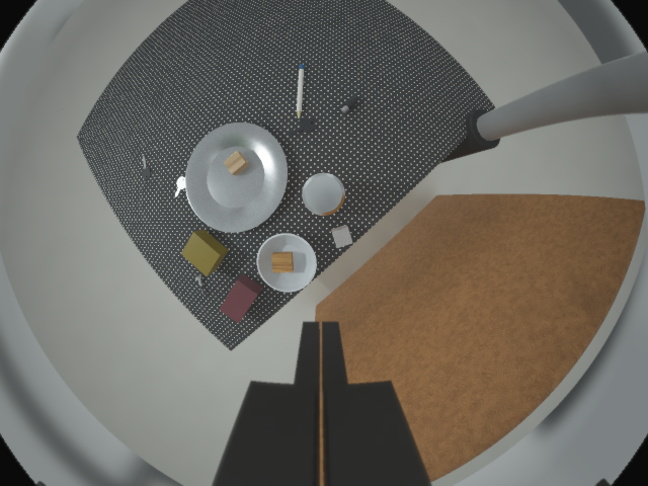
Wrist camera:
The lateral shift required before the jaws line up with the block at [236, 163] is 146 millimeters to the left.
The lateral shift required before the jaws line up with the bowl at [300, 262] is 38 millimeters to the left.
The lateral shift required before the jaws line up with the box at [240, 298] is 147 millimeters to the left.
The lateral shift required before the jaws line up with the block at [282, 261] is 66 millimeters to the left.
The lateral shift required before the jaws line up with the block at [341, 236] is 35 millimeters to the right.
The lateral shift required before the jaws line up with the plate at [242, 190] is 143 millimeters to the left.
